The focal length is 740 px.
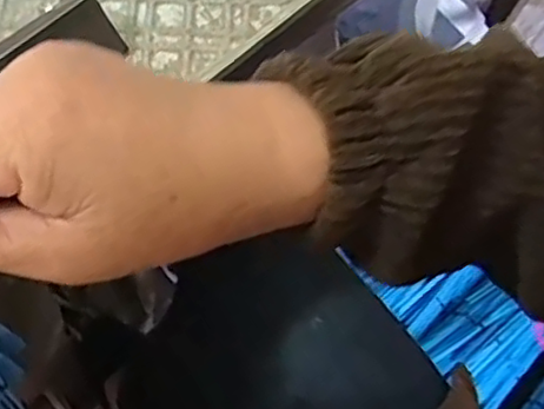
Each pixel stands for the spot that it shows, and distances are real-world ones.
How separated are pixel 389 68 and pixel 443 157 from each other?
3.2cm

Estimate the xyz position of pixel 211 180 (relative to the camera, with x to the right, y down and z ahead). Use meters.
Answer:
(-0.017, -0.007, 0.208)

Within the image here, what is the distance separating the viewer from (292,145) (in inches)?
8.90

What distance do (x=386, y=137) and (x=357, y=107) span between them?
13 mm

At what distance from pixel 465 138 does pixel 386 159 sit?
25 millimetres

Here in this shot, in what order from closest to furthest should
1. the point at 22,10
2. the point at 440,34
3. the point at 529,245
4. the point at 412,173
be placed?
the point at 412,173 → the point at 529,245 → the point at 22,10 → the point at 440,34

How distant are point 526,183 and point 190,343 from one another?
0.368 m

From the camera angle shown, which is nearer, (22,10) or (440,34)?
(22,10)

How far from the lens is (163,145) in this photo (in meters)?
0.201

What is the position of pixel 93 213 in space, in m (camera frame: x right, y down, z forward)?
(-0.047, 0.003, 0.191)

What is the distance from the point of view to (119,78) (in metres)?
0.203

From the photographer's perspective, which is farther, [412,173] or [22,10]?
[22,10]

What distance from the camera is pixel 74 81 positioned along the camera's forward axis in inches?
7.58

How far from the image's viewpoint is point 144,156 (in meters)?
0.196

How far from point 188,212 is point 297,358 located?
335mm

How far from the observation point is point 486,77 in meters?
0.228

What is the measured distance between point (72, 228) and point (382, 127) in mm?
95

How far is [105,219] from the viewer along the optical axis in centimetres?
19.3

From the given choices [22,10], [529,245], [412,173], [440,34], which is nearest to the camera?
[412,173]

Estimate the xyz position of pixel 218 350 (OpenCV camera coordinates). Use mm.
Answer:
(-40, 105, 549)

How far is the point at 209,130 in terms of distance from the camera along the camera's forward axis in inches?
8.40

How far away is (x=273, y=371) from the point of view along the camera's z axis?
1.717ft
